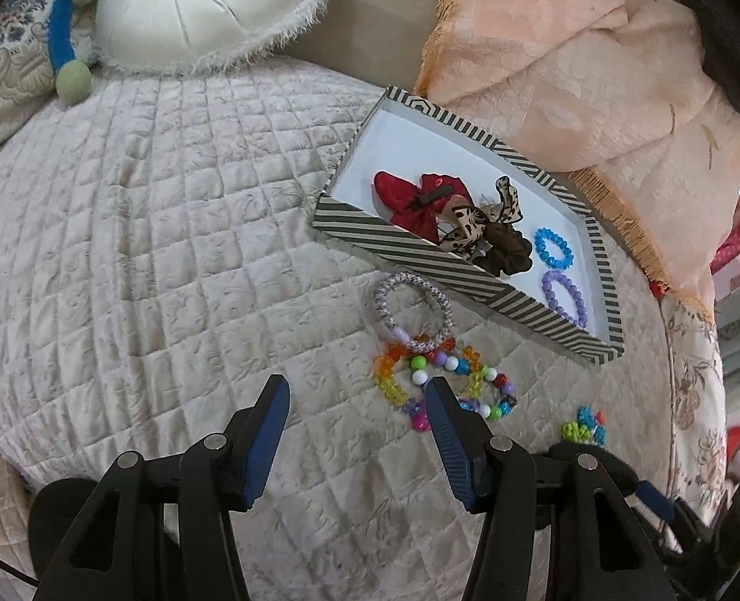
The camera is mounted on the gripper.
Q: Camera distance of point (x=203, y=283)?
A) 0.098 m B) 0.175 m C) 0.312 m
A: B
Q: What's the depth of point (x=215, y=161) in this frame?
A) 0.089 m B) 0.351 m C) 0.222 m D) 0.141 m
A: C
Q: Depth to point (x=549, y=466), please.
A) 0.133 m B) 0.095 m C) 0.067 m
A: C
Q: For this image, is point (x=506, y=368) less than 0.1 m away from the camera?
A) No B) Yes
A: A
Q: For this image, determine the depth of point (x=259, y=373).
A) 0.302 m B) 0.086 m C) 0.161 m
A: C
